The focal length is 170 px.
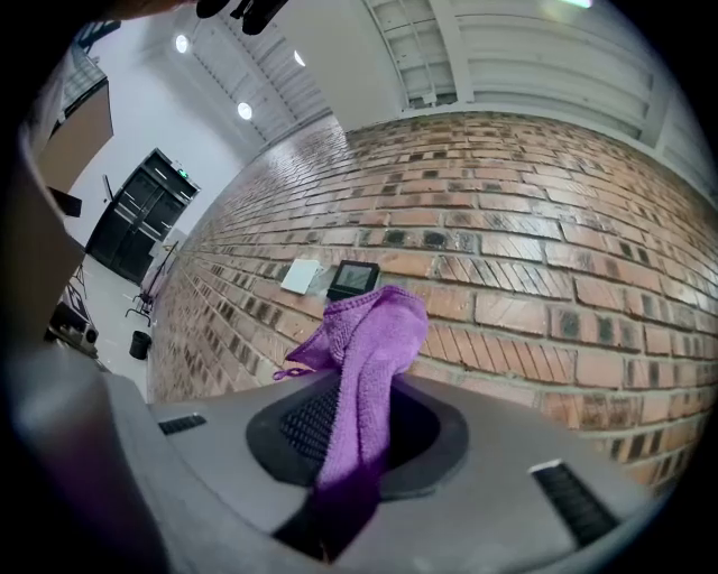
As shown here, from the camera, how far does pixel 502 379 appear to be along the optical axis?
16.4 centimetres

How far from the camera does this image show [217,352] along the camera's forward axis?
44.1cm

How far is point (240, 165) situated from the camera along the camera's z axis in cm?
400.7

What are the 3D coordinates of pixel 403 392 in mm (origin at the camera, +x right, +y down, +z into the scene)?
(21, 52, 72)

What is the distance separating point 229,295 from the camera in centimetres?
55.1

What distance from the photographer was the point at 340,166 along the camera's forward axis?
650mm

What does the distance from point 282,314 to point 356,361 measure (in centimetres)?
34.4

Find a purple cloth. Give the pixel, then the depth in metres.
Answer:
[365,360], 0.092 metres

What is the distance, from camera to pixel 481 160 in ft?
1.137

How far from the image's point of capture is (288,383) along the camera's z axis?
0.072 m

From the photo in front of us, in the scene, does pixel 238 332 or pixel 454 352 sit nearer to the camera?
pixel 454 352

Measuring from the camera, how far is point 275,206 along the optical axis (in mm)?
745

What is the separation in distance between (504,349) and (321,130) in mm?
2243

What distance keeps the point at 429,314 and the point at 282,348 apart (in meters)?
0.302

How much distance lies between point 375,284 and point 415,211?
0.642 ft

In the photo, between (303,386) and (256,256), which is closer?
(303,386)

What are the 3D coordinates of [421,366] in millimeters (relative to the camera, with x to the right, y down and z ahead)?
(86, 115, 218)

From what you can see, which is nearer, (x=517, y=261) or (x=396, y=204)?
(x=517, y=261)
